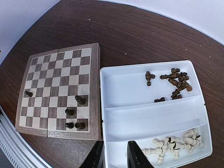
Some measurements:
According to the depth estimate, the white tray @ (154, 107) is 11.6 inches from the camera.
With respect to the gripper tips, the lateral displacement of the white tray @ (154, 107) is 4.0 inches to the right.
